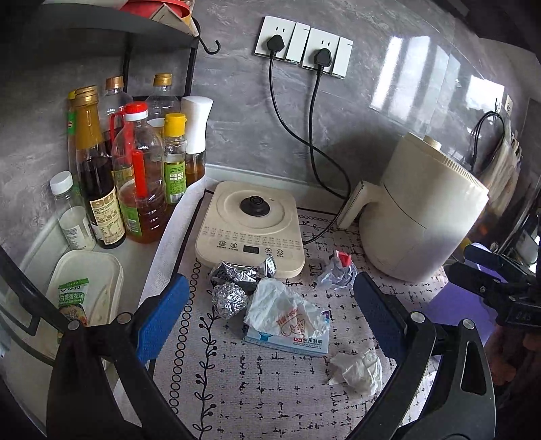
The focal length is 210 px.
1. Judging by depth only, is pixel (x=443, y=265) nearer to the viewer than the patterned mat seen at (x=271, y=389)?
Nope.
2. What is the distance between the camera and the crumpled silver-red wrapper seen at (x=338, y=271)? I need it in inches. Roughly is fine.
The estimated depth of the crumpled silver-red wrapper seen at (x=338, y=271) from the camera is 12 in.
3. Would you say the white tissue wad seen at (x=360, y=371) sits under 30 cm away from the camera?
Yep.
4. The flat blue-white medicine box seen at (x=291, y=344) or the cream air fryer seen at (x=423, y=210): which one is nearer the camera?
In the comparison between the flat blue-white medicine box seen at (x=291, y=344) and the cream air fryer seen at (x=423, y=210), the closer to the camera is the flat blue-white medicine box.
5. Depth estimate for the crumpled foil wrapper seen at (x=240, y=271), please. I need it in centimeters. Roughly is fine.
The distance between the lens and the crumpled foil wrapper seen at (x=240, y=271) is 25 cm.
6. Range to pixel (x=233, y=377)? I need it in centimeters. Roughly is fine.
From where the picture was taken, pixel (x=233, y=377) is about 18 cm away.
